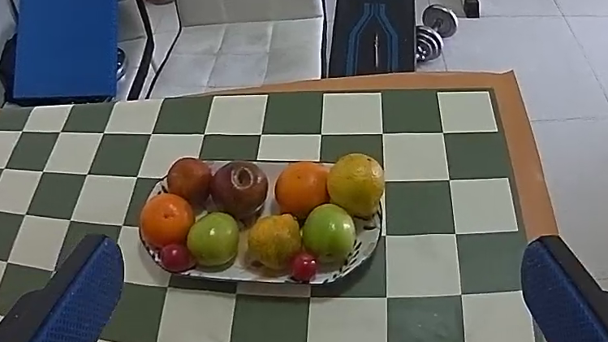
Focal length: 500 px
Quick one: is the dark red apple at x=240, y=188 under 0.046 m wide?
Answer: No.
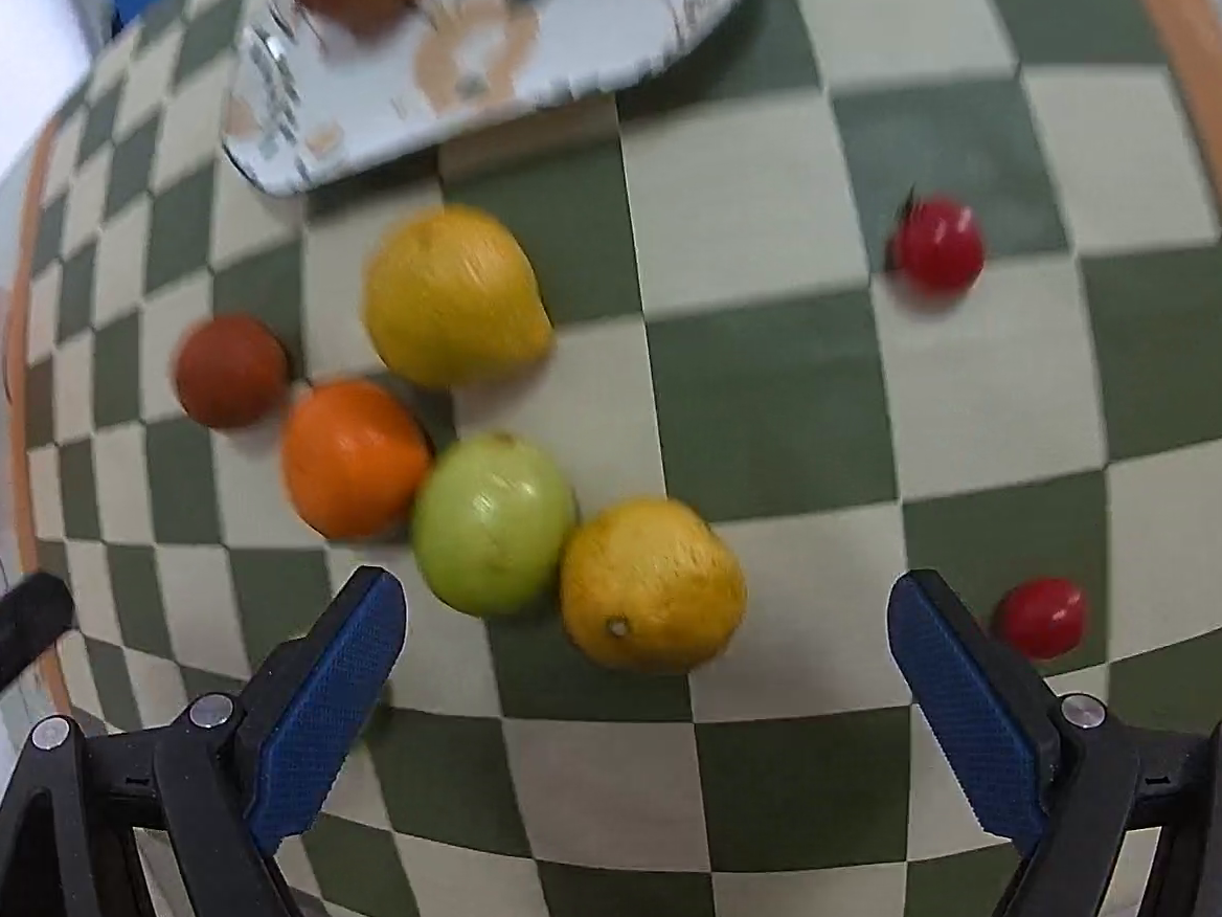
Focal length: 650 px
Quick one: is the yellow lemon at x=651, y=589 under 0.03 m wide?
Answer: No.
